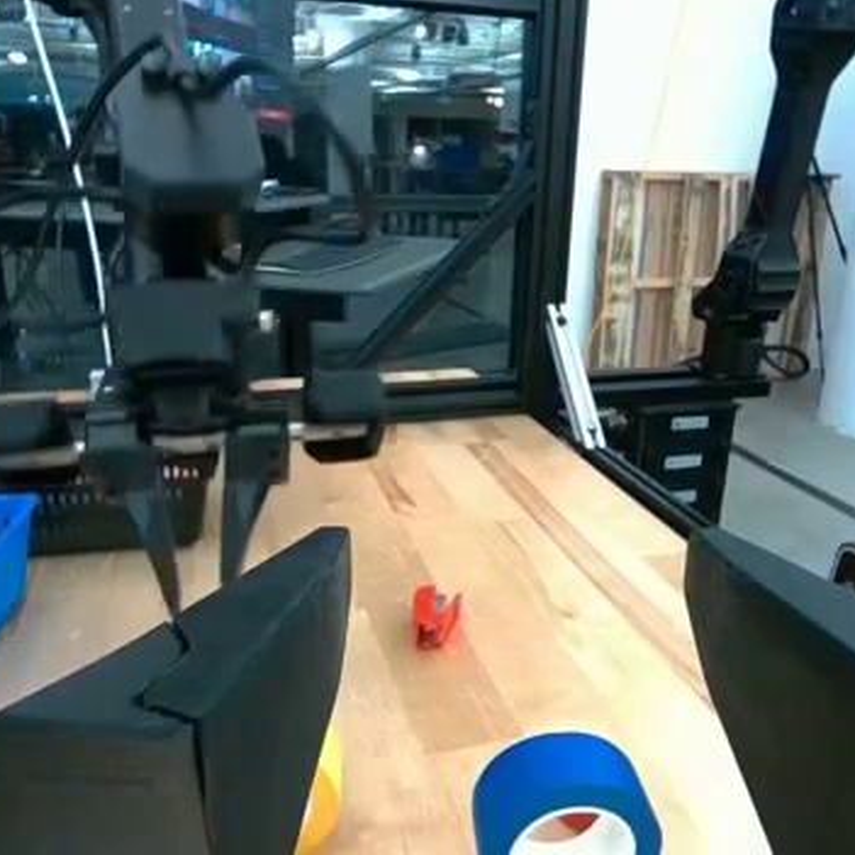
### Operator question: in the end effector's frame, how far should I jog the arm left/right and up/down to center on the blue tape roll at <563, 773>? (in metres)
Right: 0.030 m, then down: 0.145 m.

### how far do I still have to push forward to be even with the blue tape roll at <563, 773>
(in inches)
4.4 in.

